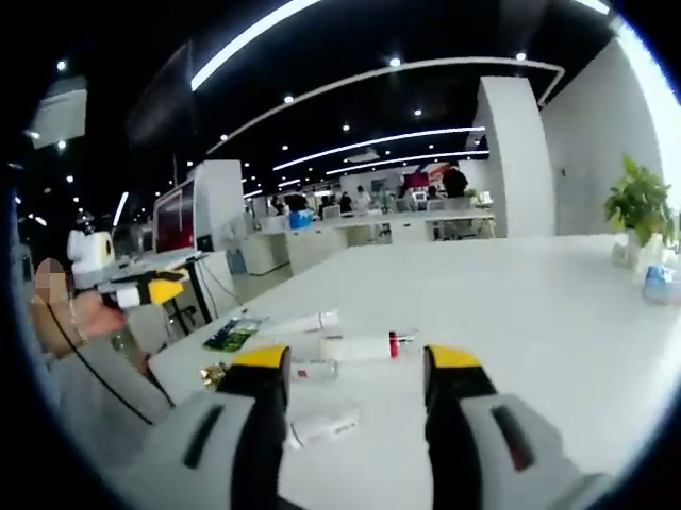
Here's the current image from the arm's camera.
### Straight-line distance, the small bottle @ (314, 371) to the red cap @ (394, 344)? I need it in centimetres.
Approximately 13.1 centimetres

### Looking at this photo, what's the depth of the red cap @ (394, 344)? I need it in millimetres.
Approximately 324 millimetres

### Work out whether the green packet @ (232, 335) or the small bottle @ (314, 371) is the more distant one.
The green packet

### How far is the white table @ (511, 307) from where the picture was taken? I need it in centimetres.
Approximately 38.7 centimetres

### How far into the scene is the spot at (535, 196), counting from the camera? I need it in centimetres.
Approximately 179.6 centimetres

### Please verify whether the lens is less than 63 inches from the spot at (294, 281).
Yes

